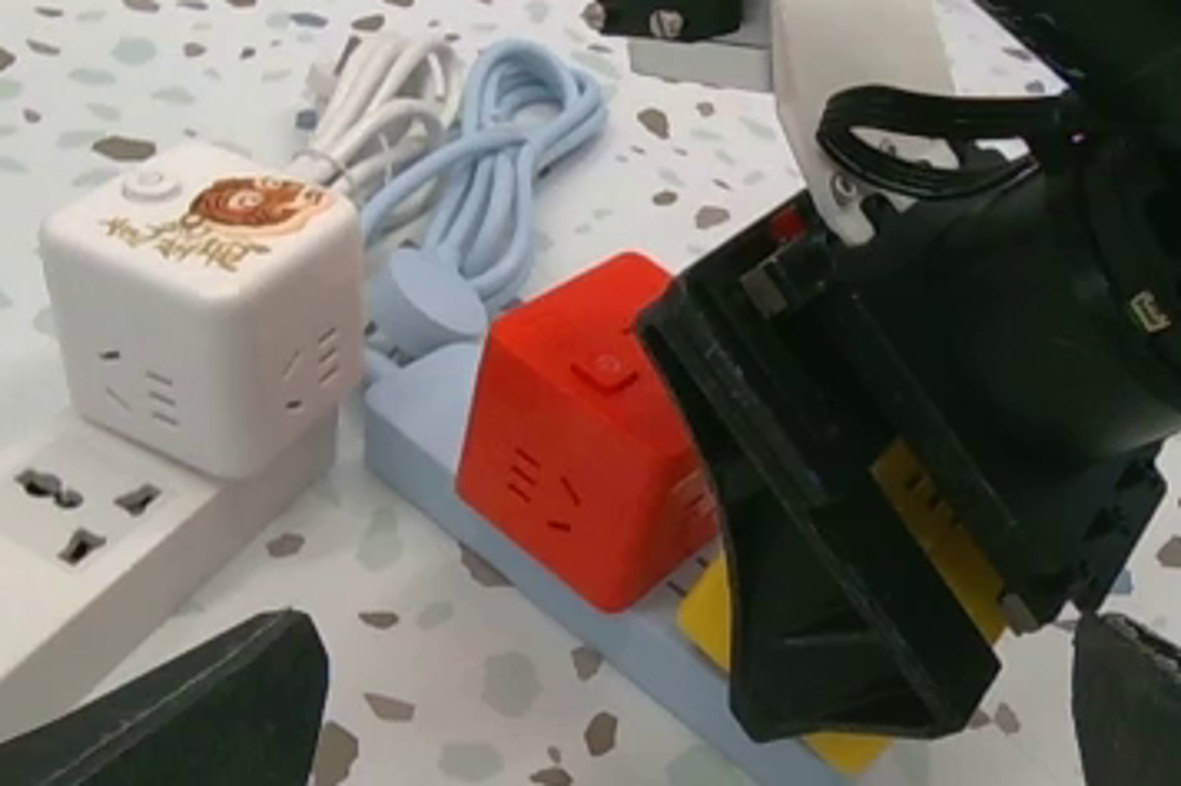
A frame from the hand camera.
| object width the white cube near (x=207, y=273) | 7.1 centimeters. |
| nearest to cam (the pale blue power strip near (x=416, y=399)|the red plug adapter near (x=578, y=449)) | The red plug adapter. |
